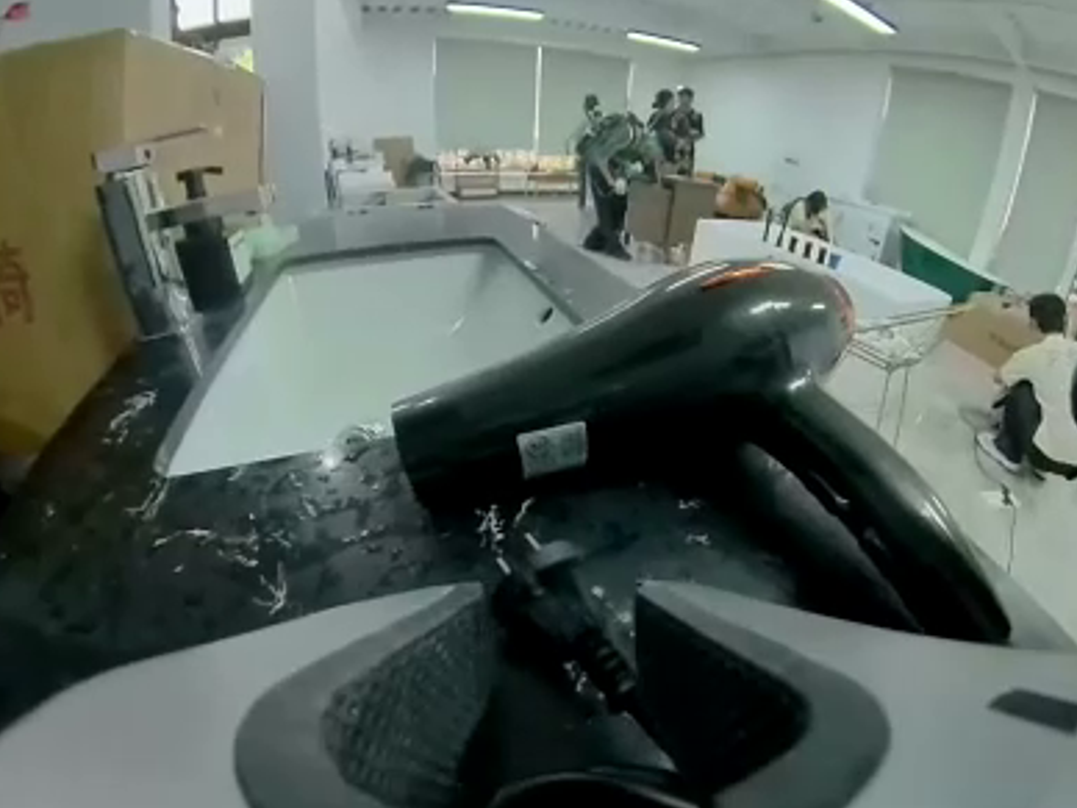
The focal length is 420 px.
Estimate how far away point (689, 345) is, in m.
0.163
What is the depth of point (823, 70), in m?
3.621
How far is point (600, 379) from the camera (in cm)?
16.0
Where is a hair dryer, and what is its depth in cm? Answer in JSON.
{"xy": [720, 337], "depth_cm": 16.4}
